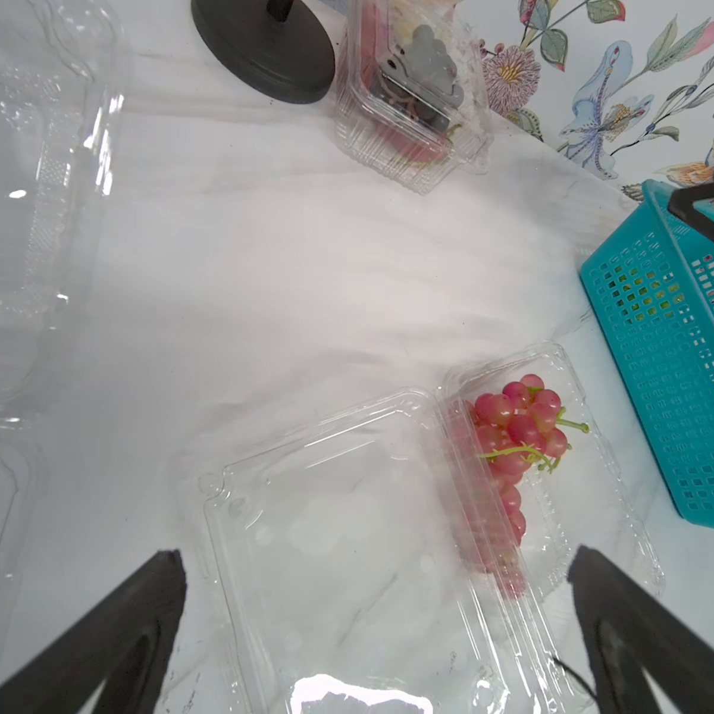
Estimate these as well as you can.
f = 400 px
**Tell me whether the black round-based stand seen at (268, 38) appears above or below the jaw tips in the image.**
Above.

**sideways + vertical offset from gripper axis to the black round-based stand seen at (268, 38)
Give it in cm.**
8.2 centimetres to the left, then 14.5 centimetres up.

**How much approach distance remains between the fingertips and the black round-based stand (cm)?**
Roughly 29.5 centimetres.

